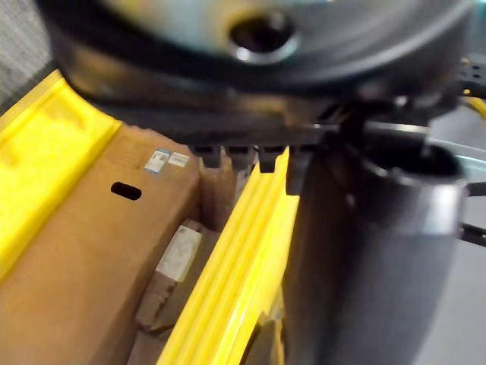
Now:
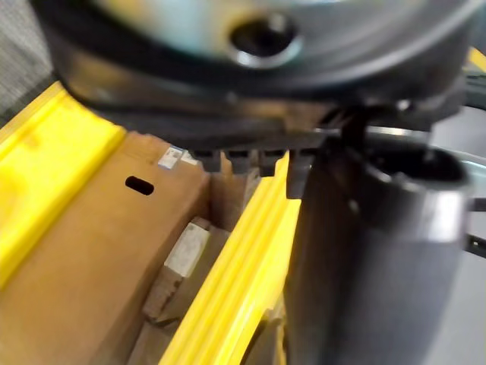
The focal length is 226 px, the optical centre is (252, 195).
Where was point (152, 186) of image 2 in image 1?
[139, 191]
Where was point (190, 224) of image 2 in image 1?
[181, 227]
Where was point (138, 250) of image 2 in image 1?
[128, 257]
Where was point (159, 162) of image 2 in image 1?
[146, 166]
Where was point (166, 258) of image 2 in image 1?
[158, 263]
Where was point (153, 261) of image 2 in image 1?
[144, 267]
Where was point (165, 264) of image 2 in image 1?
[157, 269]
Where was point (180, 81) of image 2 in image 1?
moved
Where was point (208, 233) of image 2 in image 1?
[200, 235]
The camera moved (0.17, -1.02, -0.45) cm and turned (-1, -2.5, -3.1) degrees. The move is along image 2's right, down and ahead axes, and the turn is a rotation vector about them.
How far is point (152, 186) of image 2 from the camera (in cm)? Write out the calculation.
Same point in image 1: (139, 191)
Lens distortion: small
Without the rotation = (139, 191) rotated by (1, 2.5, 3.1) degrees = (151, 181)
Shift in y = 181 − 186 = -5 px, too small to triangulate
Depth by eye ≈ 46.5 cm
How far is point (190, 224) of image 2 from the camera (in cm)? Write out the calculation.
Same point in image 1: (181, 227)
Lens distortion: small
Without the rotation = (181, 227) rotated by (1, 2.5, 3.1) degrees = (190, 219)
Shift in y = 219 − 224 = -5 px, too small to triangulate
Depth by eye ≈ 41.2 cm
